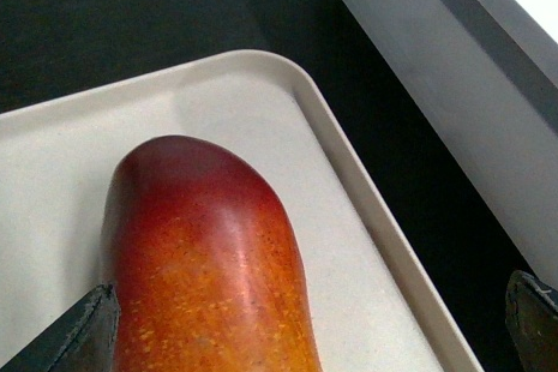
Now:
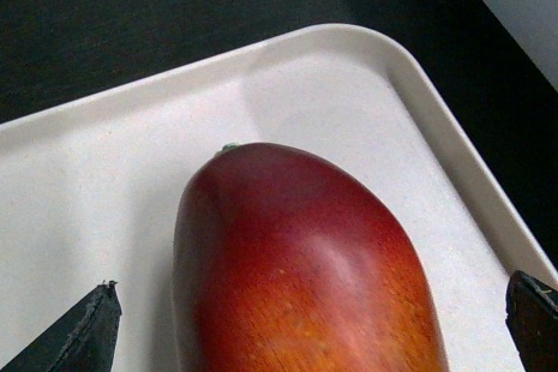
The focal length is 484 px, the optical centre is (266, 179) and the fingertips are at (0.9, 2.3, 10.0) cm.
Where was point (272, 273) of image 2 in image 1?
[171, 219]
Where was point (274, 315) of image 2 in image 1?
[169, 247]
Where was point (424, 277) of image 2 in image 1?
[289, 228]
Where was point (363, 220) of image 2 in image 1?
[243, 187]
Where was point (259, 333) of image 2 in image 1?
[158, 260]
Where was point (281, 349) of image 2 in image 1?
[173, 270]
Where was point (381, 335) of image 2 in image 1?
[246, 261]
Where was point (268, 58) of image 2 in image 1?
[195, 76]
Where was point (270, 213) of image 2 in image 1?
[174, 180]
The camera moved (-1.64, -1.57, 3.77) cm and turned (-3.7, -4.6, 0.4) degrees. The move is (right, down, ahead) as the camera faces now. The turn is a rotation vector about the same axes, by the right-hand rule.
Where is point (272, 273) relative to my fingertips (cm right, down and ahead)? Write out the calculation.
In image 1: (171, 219)
Lens distortion: small
Corrected for the turn = (171, 219) rotated by (3.7, 4.6, -0.4) degrees = (211, 188)
Shift in y = 188 - 273 = -85 px
Pixels from centre = 188 - 179 = 9 px
Depth = (focal length · move down - pixels from centre · move ahead) / shift = (484 · (-1.57) - 9 · 3.77) / (-85) = (-759.88 - 33.93) / (-85) = -793.81 / (-85) = 9.3 cm
Right of the camera = (x - centre x) · depth / focal length = (272 - 266) · 9.3 / 484 = 0.1 cm
Down from the camera = (y - centre y) · depth / focal length = (273 - 179) · 9.3 / 484 = 1.8 cm
From the fingertips = (right, down, depth) - fingertips = (0.1, 1.8, 9.3) - (0.9, 2.3, 10.0) = (-0.8, -0.5, -0.7) cm
Between the fingers? yes
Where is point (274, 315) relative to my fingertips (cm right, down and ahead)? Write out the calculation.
In image 1: (169, 247)
Lens distortion: small
Corrected for the turn = (169, 247) rotated by (3.7, 4.6, -0.4) degrees = (210, 215)
Shift in y = 215 - 315 = -100 px
Pixels from centre = 215 - 179 = 36 px
Depth = (focal length · move down - pixels from centre · move ahead) / shift = (484 · (-1.57) - 36 · 3.77) / (-100) = (-759.88 - 135.72) / (-100) = -895.6 / (-100) = 9.0 cm
Right of the camera = (x - centre x) · depth / focal length = (274 - 266) · 9.0 / 484 = 0.1 cm
Down from the camera = (y - centre y) · depth / focal length = (315 - 179) · 9.0 / 484 = 2.5 cm
From the fingertips = (right, down, depth) - fingertips = (0.1, 2.5, 9.0) - (0.9, 2.3, 10.0) = (-0.8, 0.2, -1.0) cm
Between the fingers? yes
